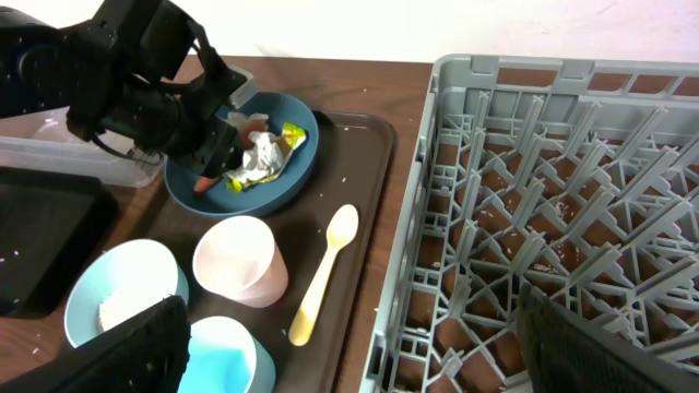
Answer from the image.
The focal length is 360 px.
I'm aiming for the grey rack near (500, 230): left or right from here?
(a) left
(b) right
(b)

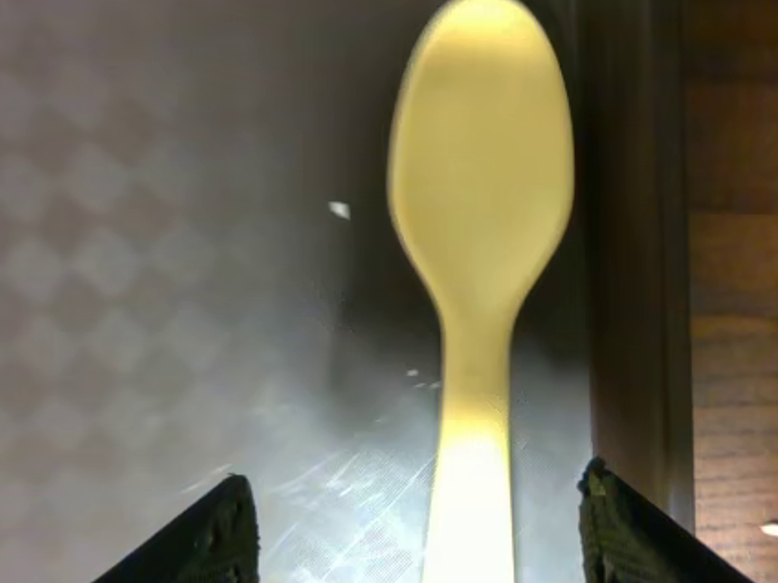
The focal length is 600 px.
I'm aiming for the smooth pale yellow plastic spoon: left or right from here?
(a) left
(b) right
(b)

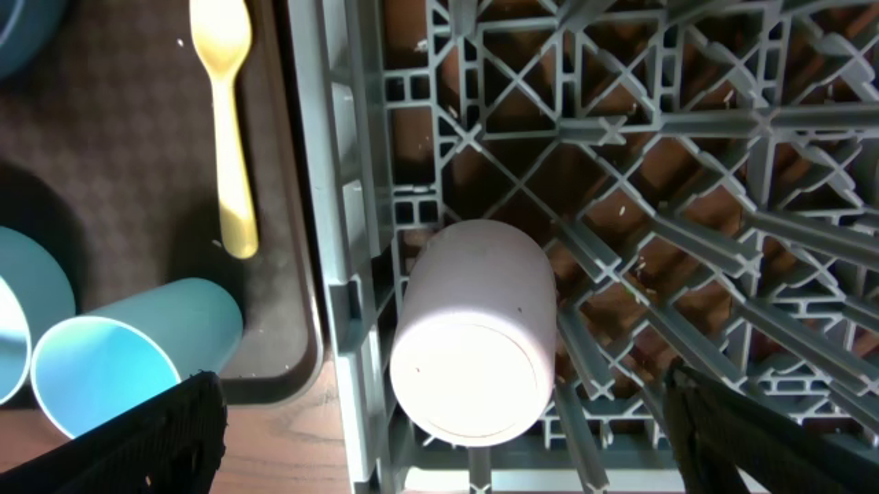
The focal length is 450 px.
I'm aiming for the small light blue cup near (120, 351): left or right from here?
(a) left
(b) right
(a)

